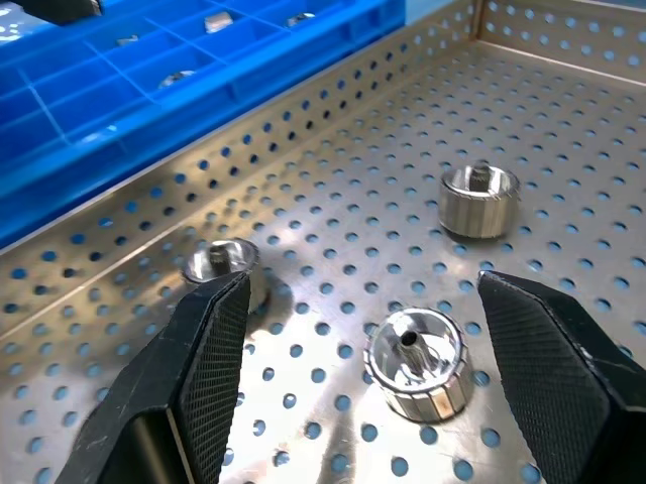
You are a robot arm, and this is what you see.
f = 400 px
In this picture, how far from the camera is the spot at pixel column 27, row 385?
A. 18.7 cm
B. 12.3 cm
A
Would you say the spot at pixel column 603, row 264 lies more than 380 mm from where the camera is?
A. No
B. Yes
A
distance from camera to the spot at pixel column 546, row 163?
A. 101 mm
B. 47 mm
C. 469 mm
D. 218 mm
D
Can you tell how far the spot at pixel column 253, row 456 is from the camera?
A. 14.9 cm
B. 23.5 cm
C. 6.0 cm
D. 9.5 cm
A
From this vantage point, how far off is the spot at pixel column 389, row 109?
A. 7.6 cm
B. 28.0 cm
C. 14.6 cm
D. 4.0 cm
B
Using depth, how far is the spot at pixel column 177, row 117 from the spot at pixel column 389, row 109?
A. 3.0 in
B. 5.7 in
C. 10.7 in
B
